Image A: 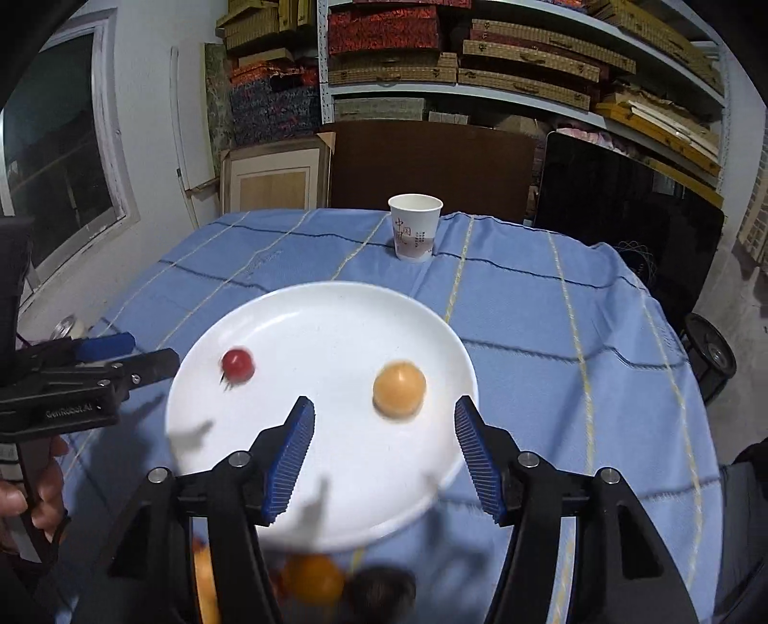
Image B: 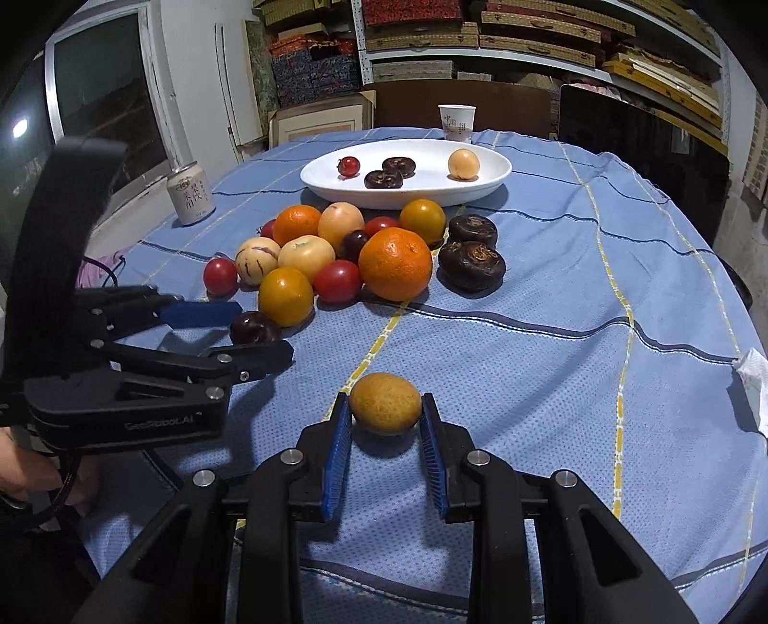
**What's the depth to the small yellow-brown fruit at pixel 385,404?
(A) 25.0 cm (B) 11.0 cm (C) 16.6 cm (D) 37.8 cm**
B

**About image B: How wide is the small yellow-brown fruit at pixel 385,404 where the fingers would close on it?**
2.8 cm.

